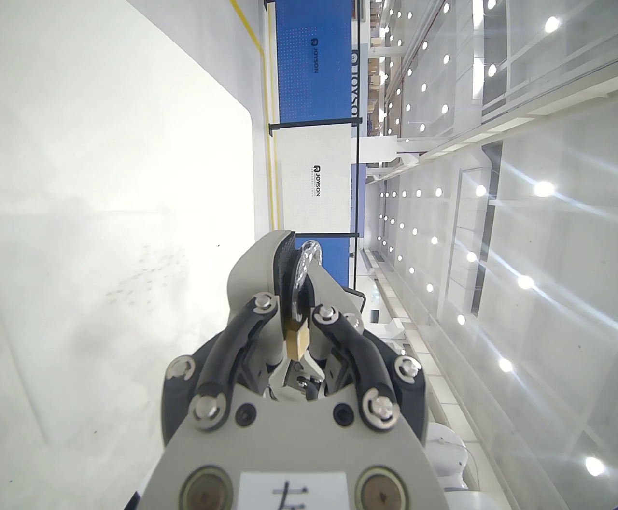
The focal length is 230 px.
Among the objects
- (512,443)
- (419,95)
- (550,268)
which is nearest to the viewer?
(550,268)

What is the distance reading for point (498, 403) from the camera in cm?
450.1

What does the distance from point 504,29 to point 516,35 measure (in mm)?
471

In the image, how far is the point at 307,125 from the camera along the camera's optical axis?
9.611ft

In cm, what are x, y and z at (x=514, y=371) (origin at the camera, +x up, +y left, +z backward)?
(-227.5, -418.3, -420.7)

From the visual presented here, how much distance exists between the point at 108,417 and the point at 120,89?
0.37 m

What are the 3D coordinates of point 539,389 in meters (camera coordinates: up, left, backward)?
(-2.396, -4.250, -3.702)

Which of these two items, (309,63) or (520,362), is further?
(520,362)

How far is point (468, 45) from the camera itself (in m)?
4.53

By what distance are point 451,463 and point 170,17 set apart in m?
2.16

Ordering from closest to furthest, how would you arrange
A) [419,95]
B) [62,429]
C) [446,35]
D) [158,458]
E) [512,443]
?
[62,429] < [158,458] < [512,443] < [446,35] < [419,95]

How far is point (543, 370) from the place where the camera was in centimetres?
365.5

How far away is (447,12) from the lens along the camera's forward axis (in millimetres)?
4997

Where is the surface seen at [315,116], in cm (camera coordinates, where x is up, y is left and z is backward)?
(175.7, -18.4, -288.6)

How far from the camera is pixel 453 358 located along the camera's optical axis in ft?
18.81

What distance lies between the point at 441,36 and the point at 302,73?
5381 mm

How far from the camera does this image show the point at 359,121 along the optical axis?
2.80m

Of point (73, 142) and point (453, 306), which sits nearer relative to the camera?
point (73, 142)

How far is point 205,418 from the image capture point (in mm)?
64

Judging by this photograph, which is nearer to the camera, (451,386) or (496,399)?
(496,399)

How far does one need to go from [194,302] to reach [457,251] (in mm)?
6825

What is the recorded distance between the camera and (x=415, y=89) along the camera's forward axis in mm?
6485

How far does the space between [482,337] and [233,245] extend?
21.056ft
